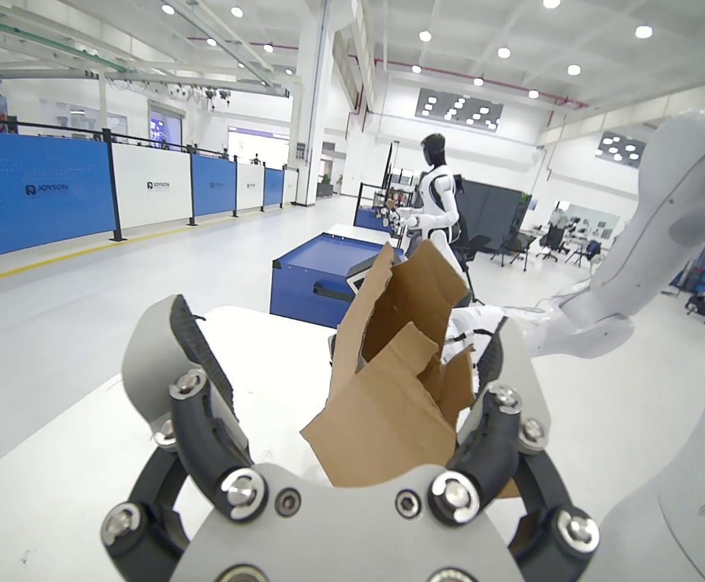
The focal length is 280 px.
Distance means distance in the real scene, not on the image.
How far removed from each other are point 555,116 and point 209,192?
7709mm

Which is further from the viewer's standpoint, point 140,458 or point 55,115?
point 55,115

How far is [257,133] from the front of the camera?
621.2 cm

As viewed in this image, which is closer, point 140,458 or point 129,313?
point 140,458

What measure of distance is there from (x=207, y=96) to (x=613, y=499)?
7894 millimetres

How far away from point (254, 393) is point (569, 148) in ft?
27.712

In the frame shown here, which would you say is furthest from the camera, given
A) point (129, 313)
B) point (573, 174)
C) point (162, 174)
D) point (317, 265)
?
point (573, 174)

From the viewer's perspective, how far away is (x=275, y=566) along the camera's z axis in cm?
4.7

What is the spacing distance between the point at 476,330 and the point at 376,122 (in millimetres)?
7964

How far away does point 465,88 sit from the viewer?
6.667m

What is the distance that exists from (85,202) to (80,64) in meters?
3.642

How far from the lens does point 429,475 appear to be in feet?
0.204

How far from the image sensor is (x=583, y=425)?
64.55 inches

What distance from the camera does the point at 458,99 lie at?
6759 mm

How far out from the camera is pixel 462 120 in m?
6.877

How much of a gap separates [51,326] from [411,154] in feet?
23.695

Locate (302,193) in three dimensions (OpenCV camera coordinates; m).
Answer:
(-1.141, -2.220, 6.510)

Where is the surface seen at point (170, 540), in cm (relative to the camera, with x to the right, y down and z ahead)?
(-4.4, 6.0, 6.0)

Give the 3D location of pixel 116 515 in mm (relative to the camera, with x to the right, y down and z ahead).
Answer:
(-57, 54, 59)

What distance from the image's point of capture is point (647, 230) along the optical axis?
1.032ft

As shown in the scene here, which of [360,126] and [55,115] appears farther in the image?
[360,126]

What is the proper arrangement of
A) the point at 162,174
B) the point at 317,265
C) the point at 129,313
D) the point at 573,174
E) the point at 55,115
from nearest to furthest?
the point at 317,265
the point at 129,313
the point at 162,174
the point at 55,115
the point at 573,174

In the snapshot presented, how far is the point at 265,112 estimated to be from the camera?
241.25 inches
